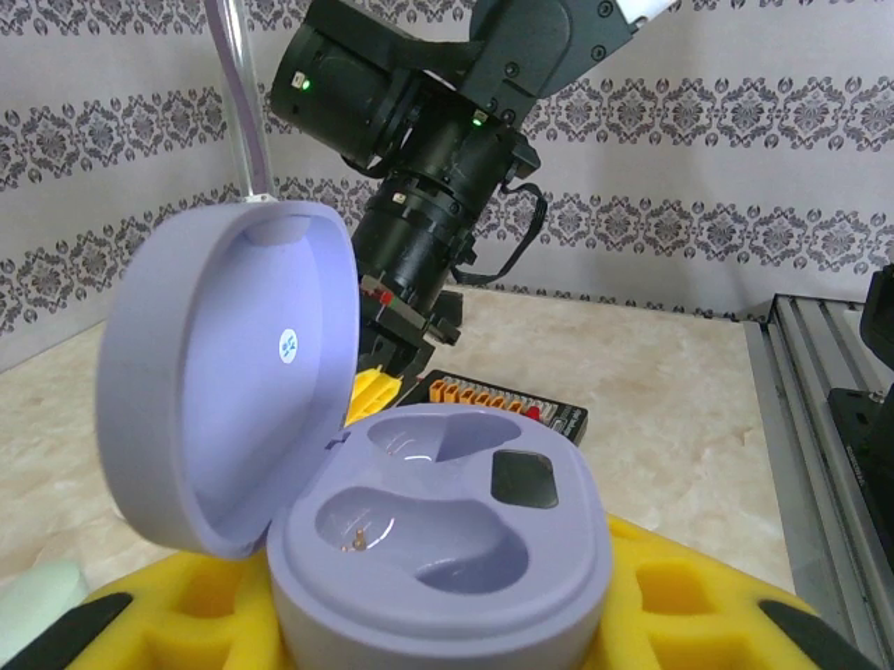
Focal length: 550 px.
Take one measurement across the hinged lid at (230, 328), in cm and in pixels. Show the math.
Real span ≈ 3.8 cm
Opposite edges: (210, 553), (242, 204)
Span in the image = √((242 - 210)² + (553 - 204)²) = 350 px
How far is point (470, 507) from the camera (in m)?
0.069
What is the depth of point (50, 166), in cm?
57.5
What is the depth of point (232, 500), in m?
0.070
